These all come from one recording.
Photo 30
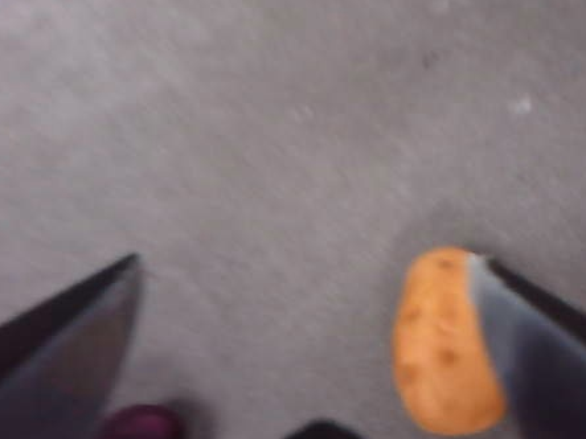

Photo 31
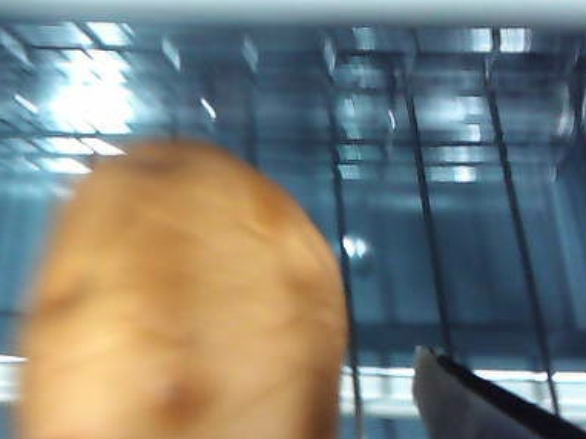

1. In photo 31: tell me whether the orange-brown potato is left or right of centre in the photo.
left
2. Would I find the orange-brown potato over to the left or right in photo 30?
right
